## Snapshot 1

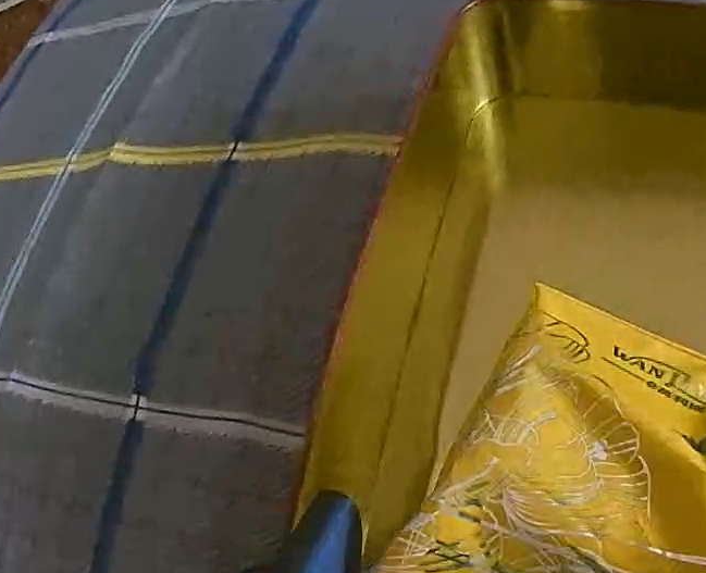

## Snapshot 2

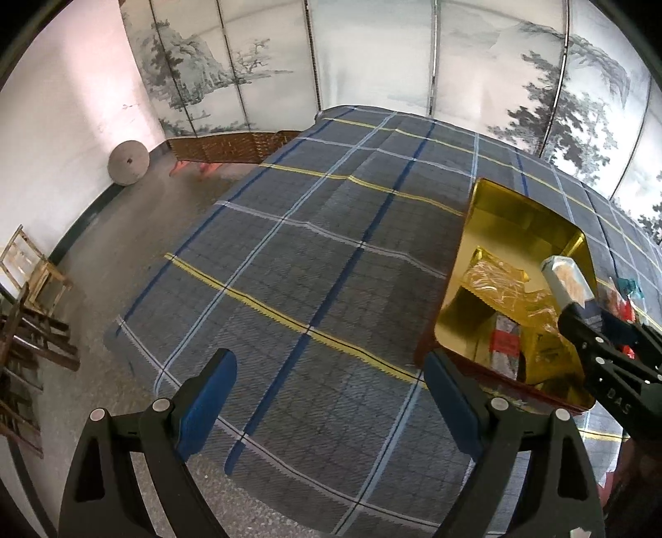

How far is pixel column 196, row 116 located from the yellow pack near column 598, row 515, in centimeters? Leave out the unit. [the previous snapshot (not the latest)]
25.0

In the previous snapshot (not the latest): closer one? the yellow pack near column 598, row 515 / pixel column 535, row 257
yellow pack near column 598, row 515

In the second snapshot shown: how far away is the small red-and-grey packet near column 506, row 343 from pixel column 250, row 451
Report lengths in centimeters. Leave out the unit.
21.3

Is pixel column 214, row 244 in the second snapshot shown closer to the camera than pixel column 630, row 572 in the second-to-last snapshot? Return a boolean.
false

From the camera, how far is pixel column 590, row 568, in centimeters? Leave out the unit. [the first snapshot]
8.7

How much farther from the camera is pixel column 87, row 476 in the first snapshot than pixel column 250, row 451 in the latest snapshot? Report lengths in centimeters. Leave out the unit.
5.7

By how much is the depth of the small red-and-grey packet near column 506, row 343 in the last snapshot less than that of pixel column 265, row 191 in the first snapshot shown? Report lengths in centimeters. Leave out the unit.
9.4

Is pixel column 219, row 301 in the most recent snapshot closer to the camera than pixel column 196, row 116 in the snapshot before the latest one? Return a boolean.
true

